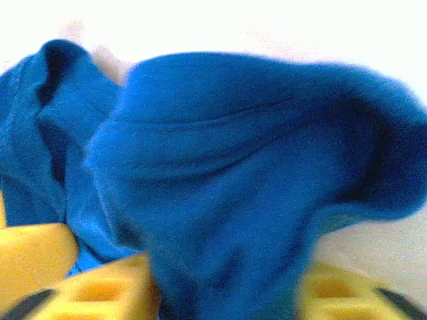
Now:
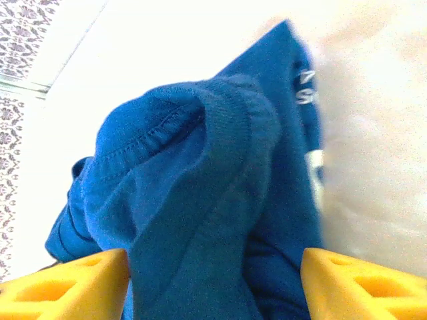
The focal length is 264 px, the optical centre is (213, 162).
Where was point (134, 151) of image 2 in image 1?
moved
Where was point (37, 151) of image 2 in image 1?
out of view
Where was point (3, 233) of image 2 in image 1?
out of view
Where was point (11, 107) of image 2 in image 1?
out of view
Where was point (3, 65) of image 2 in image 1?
out of view
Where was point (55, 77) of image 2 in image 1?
out of view
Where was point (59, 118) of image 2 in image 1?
out of view
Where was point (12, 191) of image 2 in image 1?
out of view
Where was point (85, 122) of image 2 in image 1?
out of view
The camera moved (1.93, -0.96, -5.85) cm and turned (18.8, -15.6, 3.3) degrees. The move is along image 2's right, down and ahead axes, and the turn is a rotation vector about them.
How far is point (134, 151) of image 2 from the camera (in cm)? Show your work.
Same point in image 1: it moved, so can't triangulate
Estimated depth ≈ 10.9 cm
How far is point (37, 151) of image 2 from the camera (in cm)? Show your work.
Same point in image 1: out of view, so can't triangulate
Estimated depth ≈ 64.1 cm
